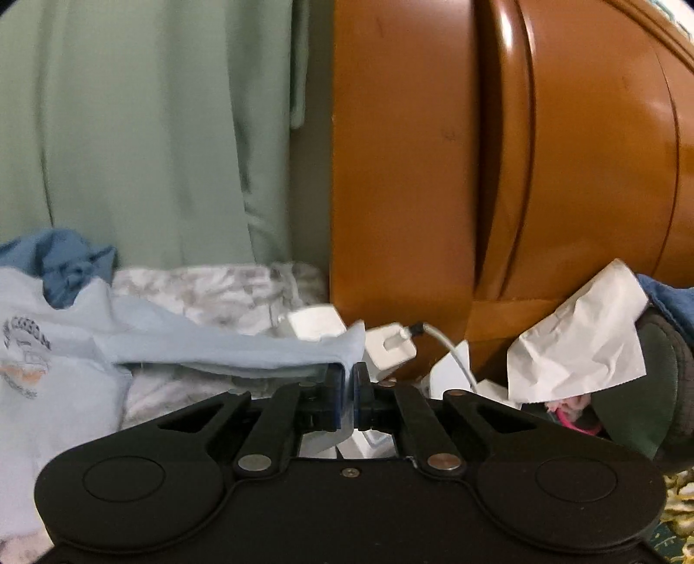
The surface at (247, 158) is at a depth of 37.6 centimetres.
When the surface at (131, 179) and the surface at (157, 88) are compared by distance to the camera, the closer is the surface at (157, 88).
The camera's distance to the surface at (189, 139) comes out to 35.2 centimetres.
